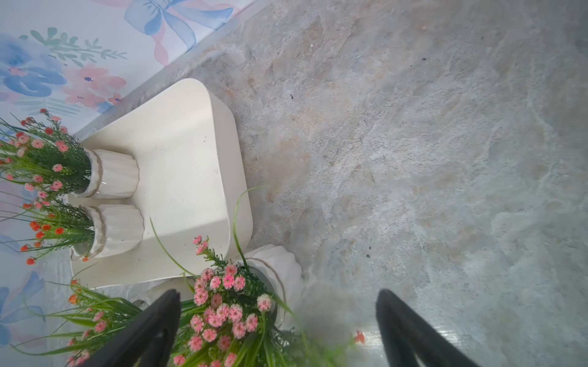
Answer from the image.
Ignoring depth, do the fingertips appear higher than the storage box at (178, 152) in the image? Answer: no
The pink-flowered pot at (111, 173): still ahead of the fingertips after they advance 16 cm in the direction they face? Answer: yes
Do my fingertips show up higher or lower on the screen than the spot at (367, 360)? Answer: higher
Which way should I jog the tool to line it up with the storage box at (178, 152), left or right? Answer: left
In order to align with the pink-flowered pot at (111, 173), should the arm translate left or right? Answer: left
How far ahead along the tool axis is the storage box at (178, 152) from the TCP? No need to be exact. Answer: roughly 32 cm
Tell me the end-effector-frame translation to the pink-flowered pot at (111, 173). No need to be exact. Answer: 32 cm to the left, then 7 cm down, then 29 cm forward
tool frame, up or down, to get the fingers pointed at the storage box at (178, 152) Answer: down
